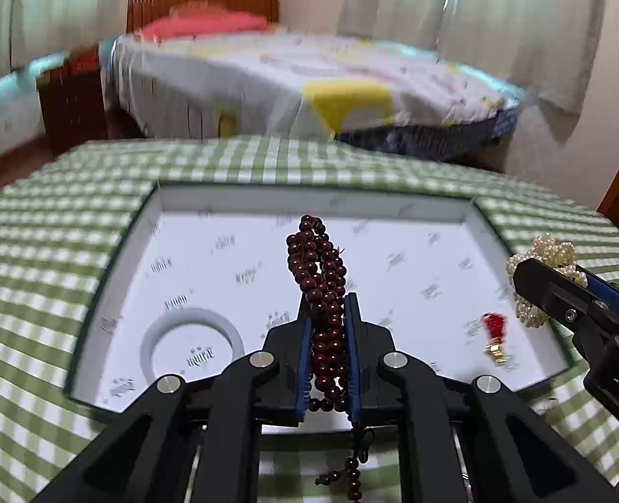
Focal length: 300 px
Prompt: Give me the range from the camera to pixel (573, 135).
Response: The camera is 39.8 in from pixel (573, 135).

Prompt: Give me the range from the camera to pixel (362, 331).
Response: The camera is 3.7 in from pixel (362, 331).

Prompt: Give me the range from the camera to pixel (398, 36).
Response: The camera is 55.8 in from pixel (398, 36).

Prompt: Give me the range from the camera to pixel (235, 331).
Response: The camera is 7.3 in from pixel (235, 331).

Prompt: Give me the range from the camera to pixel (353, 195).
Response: The camera is 11.0 in from pixel (353, 195).

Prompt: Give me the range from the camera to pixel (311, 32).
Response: The camera is 75.0 in from pixel (311, 32).

